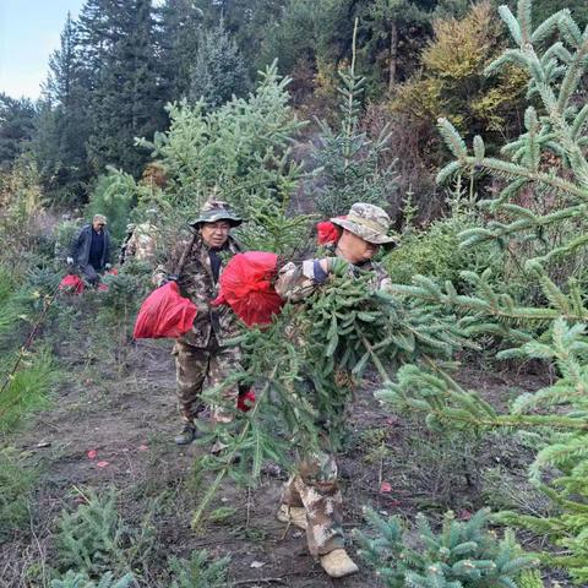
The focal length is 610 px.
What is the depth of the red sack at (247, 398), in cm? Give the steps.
Edges: (244, 388), (244, 412)
Actual size ≈ 14.9 cm
Size in pixels = 412 − 388 = 24 px
Distance from the camera = focal length × actual size / size in pixels = 610 × 14.9 / 24 = 378.7 cm
